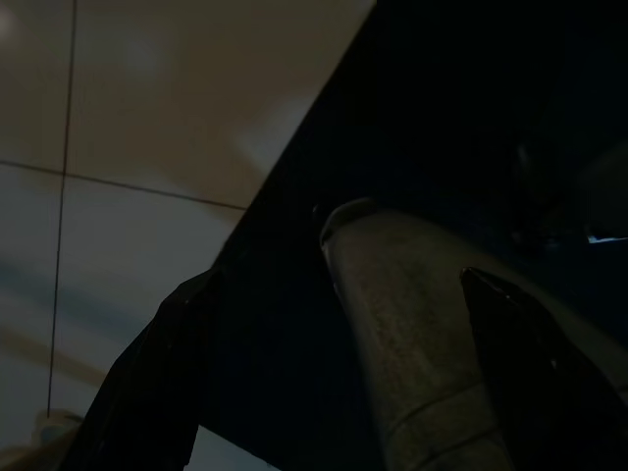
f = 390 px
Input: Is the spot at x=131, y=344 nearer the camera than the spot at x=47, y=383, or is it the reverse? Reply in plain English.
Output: The spot at x=131, y=344 is the nearer one.
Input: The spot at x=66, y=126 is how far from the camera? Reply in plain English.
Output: Close to 56.9 centimetres.
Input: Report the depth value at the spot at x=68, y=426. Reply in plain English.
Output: The depth is 67.6 centimetres.
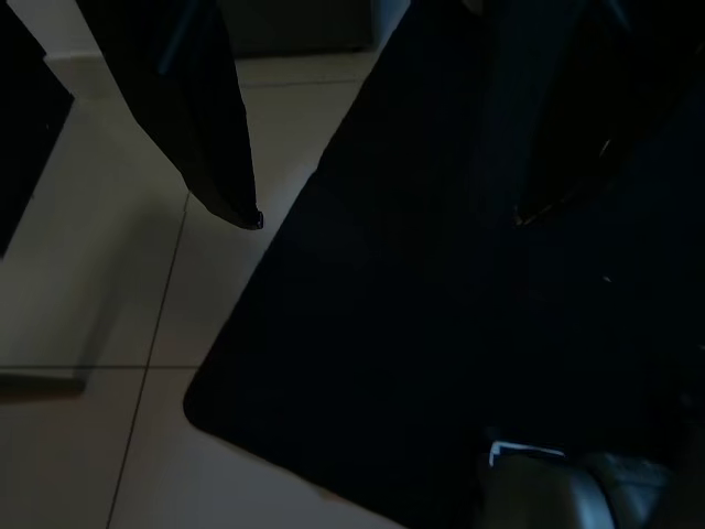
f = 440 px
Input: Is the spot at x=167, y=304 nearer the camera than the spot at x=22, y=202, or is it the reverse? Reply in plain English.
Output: The spot at x=167, y=304 is the nearer one.
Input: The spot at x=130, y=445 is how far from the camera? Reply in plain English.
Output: Close to 62.3 centimetres.
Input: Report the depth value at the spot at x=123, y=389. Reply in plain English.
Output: The depth is 66.5 centimetres.
